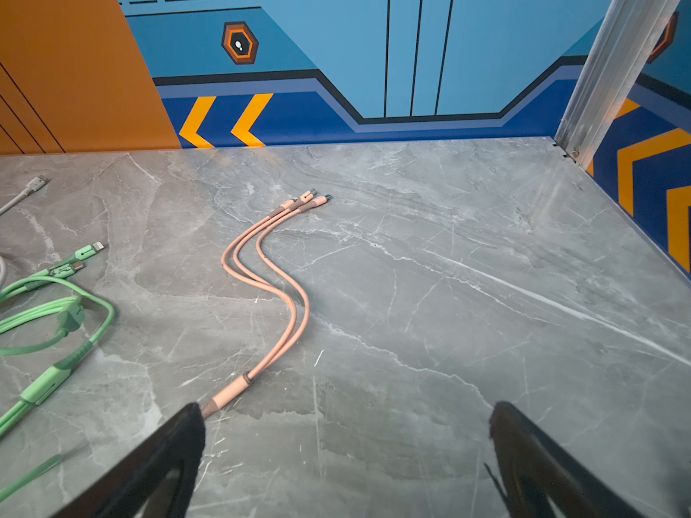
Determine whether the spot at pixel (217, 459) or the spot at pixel (586, 90) is closer to the camera. Format: JSON
=> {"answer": "spot at pixel (217, 459)"}
Guess how far the spot at pixel (249, 30) is from the lens. Use centimetres. Format: JSON
=> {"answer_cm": 35.3}
Which has more distance from the camera: the spot at pixel (298, 379) or the spot at pixel (163, 125)? Format: JSON
=> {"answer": "spot at pixel (163, 125)"}
